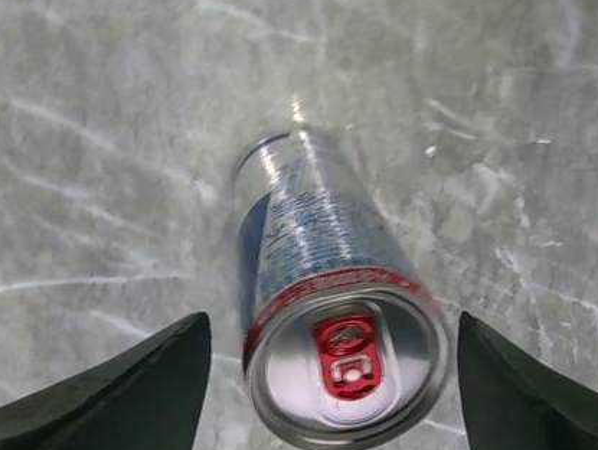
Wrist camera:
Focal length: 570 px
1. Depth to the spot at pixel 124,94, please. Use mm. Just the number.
234
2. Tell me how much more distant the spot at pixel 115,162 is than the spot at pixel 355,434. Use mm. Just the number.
100
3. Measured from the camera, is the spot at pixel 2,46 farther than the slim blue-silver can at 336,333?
yes
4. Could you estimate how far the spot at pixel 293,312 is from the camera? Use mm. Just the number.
127
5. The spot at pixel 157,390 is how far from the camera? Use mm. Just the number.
111
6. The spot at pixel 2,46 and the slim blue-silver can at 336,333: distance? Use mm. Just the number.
175
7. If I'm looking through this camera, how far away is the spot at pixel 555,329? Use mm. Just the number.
310
